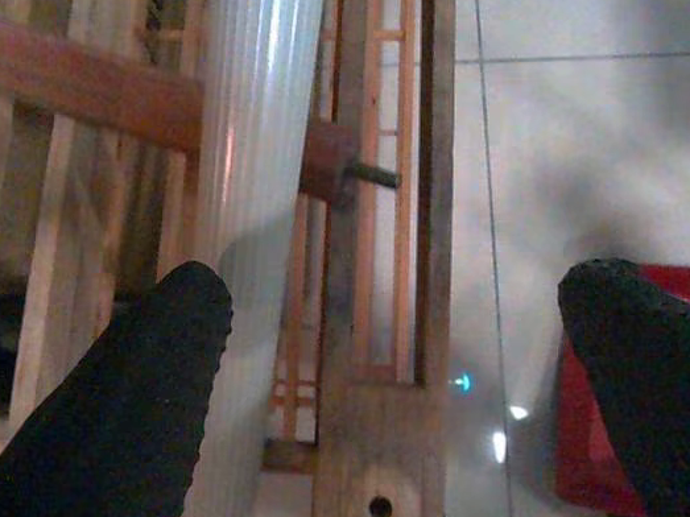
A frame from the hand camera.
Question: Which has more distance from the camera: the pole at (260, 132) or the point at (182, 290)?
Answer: pole at (260, 132)

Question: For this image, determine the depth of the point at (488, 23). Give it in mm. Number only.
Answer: 659

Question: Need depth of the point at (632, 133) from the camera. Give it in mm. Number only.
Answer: 633

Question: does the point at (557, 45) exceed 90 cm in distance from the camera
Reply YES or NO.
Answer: NO.

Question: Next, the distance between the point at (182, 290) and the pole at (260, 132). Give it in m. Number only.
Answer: 0.043

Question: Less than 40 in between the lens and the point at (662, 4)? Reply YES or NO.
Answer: YES.

